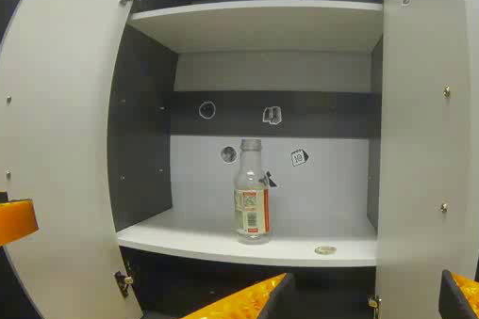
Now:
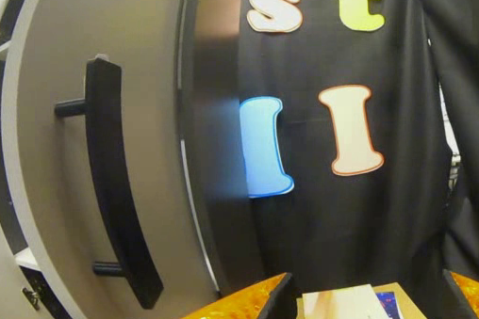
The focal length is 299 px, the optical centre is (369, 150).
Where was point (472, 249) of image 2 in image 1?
out of view
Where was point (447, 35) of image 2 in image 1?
out of view
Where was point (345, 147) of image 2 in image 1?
hidden
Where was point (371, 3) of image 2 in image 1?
hidden
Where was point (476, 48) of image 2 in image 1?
out of view
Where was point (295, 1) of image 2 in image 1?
hidden
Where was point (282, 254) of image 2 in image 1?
hidden
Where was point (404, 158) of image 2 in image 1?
out of view
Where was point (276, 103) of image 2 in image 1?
hidden
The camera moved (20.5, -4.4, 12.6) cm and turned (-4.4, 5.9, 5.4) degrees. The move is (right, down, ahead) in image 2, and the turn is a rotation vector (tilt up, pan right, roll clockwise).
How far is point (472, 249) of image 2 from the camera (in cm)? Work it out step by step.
Match in image 1: out of view, so can't triangulate
Estimated depth ≈ 89.1 cm
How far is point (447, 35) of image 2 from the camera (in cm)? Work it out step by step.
Match in image 1: out of view, so can't triangulate
Estimated depth ≈ 91.6 cm
